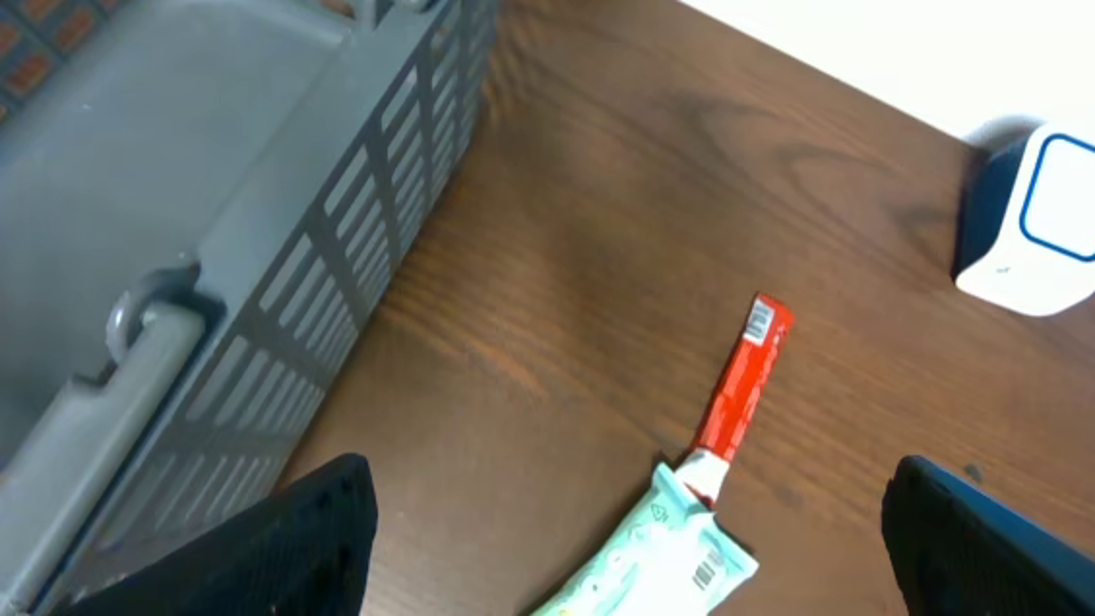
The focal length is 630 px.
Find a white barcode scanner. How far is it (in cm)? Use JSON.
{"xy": [1039, 215], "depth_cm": 45.5}
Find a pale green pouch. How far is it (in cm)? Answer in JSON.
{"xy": [669, 566], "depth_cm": 36.8}
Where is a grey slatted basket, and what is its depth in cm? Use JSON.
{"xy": [243, 55], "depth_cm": 42.2}
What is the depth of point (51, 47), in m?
0.367
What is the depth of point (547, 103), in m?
0.484
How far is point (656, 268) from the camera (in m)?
0.456
